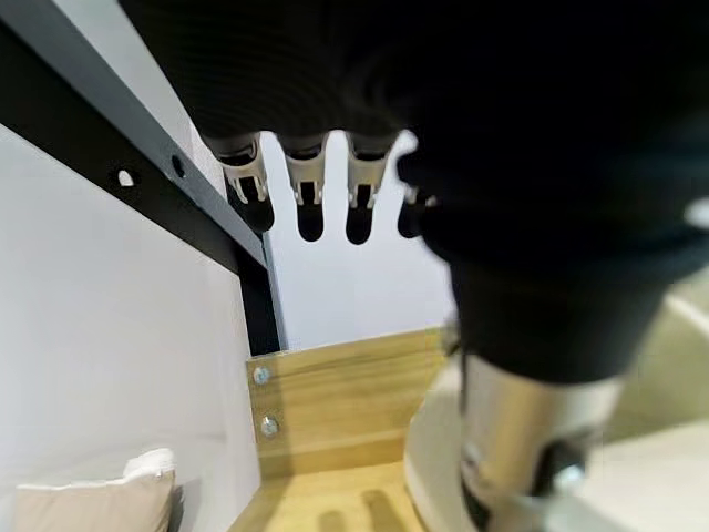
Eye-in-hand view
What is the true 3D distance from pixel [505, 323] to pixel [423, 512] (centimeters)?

10.8

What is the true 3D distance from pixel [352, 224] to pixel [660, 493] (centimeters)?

16.2

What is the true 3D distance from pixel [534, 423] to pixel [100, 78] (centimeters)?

10.5

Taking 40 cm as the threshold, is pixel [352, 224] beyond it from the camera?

Nope

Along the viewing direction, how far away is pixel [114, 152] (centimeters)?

8.0

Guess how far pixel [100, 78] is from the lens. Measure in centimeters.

6.7

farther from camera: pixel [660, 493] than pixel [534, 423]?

Yep

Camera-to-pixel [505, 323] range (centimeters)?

5.0

